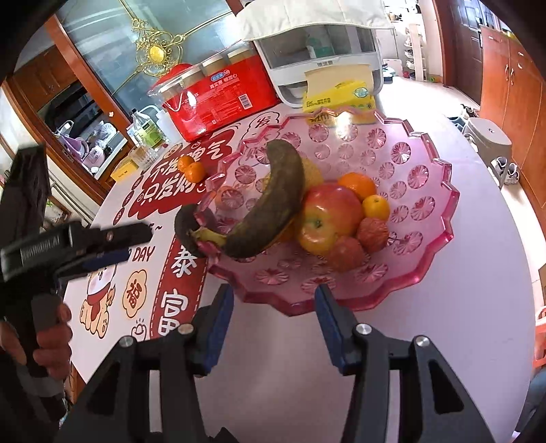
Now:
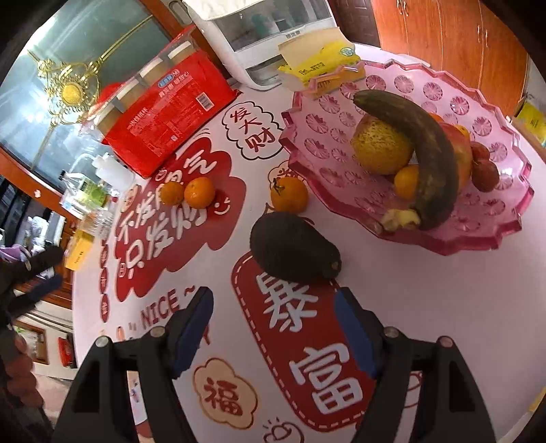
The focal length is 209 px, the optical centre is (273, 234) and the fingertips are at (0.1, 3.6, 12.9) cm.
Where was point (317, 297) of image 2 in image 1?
[196, 265]
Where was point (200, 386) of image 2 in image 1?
[130, 282]
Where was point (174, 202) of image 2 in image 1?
[183, 171]
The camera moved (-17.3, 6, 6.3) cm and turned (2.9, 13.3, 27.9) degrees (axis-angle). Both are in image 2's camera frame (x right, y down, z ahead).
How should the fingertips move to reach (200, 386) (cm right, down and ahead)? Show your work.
In image 1: (130, 282)
Lens distortion: too large to triangulate
Depth by eye: about 18.6 cm
Right of the camera: about -8.6 cm
Down from the camera: about 17.9 cm
Offset = (right, down, depth) - fingertips = (-8.6, 17.9, 18.6) - (0.1, 3.6, 12.9) = (-8.7, 14.3, 5.7) cm
Would the fingertips close on that exact spot? no
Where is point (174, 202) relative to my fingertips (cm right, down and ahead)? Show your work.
In image 1: (183, 171)
Lens distortion: too large to triangulate
Depth by eye: about 30.0 cm
Right of the camera: about -15.6 cm
Down from the camera: about -5.1 cm
Offset = (right, down, depth) - fingertips = (-15.6, -5.1, 30.0) - (0.1, 3.6, 12.9) = (-15.7, -8.7, 17.1) cm
Would the fingertips close on that exact spot? no
